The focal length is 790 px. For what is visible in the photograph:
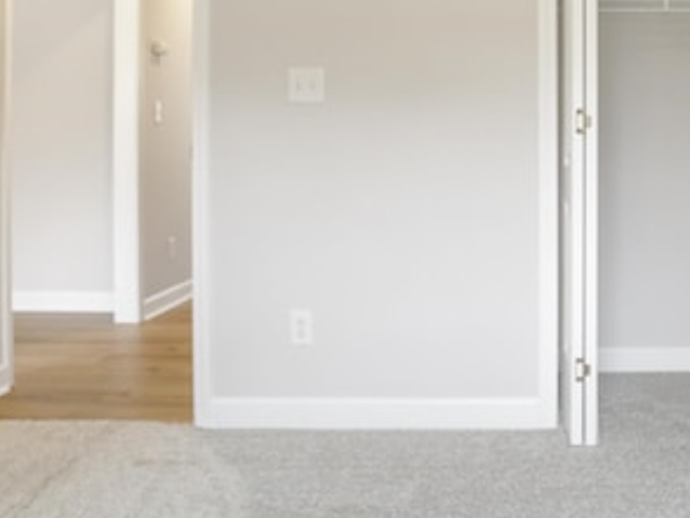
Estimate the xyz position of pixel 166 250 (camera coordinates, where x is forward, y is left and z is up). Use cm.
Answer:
(525, 110, 7)

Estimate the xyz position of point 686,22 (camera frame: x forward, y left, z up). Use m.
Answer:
(3.23, -1.50, 1.04)

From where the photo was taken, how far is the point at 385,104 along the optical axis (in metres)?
2.77

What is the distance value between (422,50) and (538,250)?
0.81m

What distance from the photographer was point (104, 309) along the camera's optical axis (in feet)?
17.6

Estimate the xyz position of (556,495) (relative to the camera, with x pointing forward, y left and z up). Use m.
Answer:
(2.22, -0.60, -0.66)

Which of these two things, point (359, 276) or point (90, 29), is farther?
point (90, 29)

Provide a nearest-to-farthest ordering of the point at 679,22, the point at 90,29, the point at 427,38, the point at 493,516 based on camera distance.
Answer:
the point at 493,516
the point at 427,38
the point at 679,22
the point at 90,29

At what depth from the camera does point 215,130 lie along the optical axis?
2871 millimetres

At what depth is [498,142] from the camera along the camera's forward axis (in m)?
2.71

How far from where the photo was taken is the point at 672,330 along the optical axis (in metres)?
3.39

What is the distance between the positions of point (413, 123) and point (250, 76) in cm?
60

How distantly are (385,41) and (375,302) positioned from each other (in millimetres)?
926

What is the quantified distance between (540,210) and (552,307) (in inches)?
13.5

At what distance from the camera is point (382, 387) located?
9.44 feet

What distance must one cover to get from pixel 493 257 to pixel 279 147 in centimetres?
85

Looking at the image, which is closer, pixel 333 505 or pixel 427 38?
pixel 333 505

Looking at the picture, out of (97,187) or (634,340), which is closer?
(634,340)

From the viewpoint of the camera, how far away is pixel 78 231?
5.40 m

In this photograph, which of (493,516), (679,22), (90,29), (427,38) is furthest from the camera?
(90,29)

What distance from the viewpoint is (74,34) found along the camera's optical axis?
5.30 meters

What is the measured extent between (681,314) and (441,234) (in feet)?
4.40

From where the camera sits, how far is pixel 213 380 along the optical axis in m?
2.97
